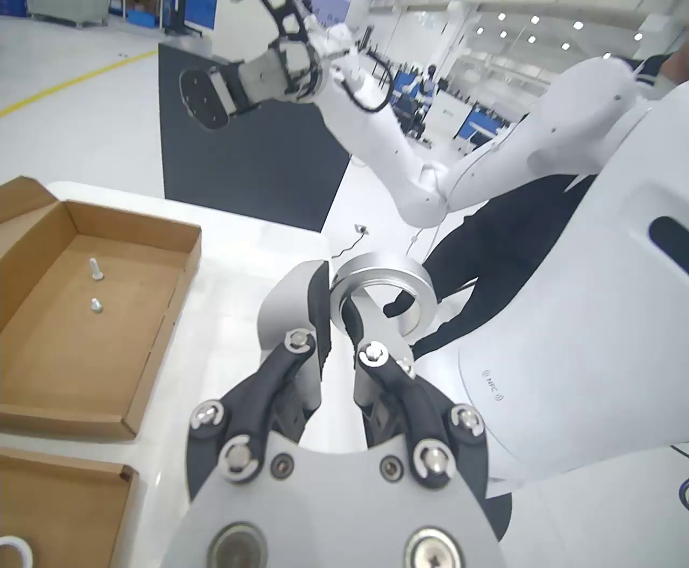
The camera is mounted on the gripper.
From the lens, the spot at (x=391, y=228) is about 2.540 m away.
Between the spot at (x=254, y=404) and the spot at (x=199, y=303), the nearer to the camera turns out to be the spot at (x=254, y=404).
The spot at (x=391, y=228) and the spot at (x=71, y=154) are 2.538 m apart.
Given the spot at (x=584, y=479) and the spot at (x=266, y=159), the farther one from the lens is the spot at (x=584, y=479).
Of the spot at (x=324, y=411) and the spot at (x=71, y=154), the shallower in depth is the spot at (x=324, y=411).
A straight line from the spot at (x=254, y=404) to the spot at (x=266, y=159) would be 1.168 m long.
